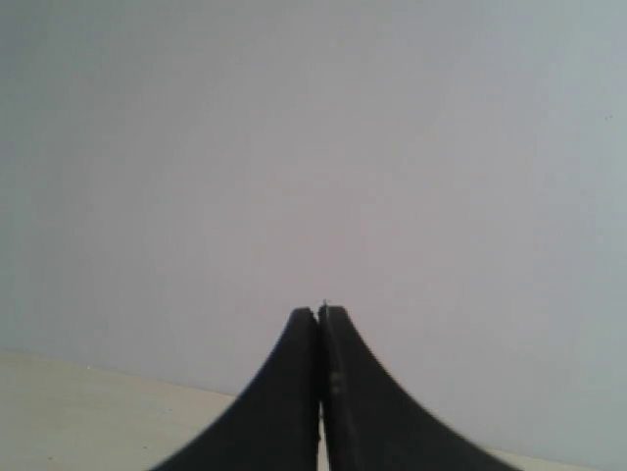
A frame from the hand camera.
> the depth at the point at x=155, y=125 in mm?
596mm.
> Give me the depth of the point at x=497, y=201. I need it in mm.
623mm.
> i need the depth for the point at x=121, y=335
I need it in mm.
654mm.
